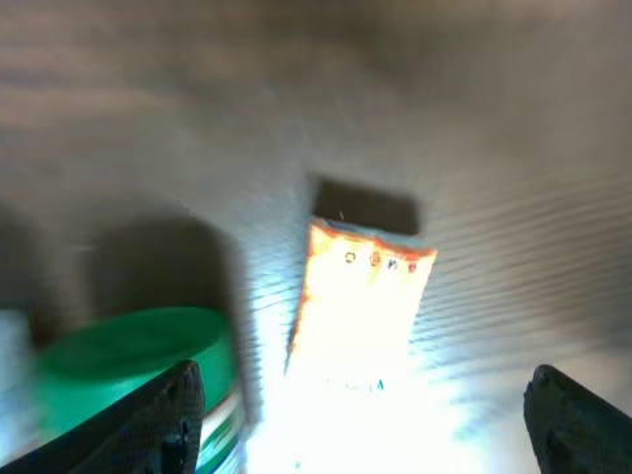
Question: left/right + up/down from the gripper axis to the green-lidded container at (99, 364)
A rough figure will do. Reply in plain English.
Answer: Move the gripper 89 millimeters to the left and 28 millimeters down.

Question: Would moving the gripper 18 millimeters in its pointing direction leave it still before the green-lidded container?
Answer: yep

